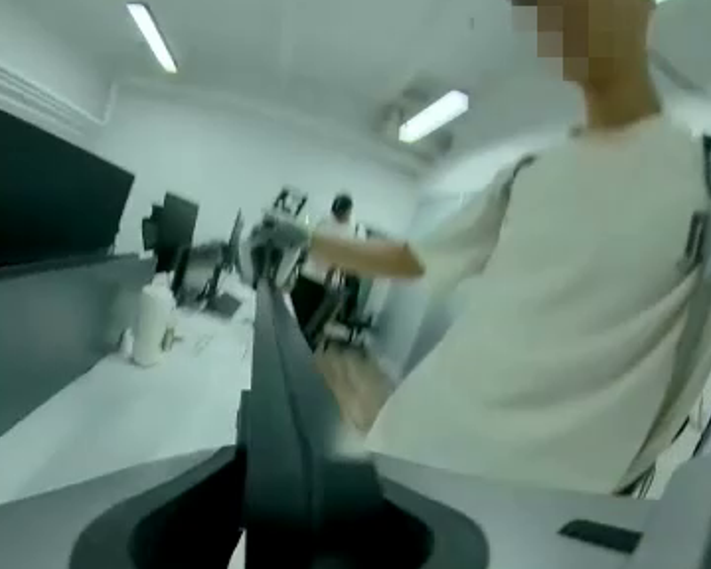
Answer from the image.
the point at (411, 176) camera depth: 4984 mm
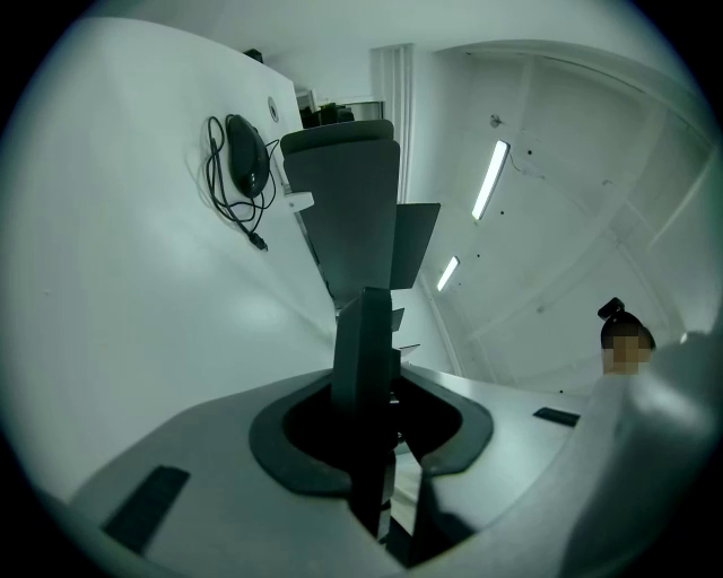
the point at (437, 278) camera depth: 4976 mm
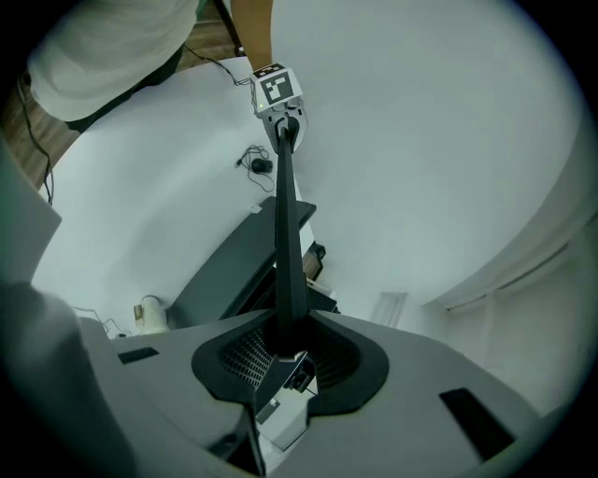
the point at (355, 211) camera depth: 1476 mm
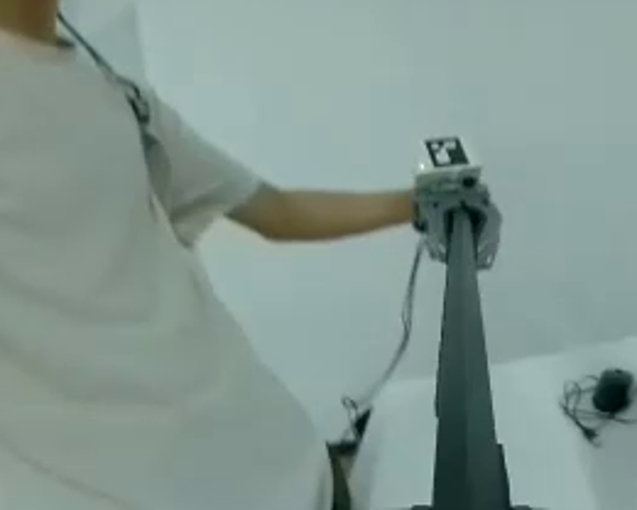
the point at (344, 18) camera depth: 739 mm
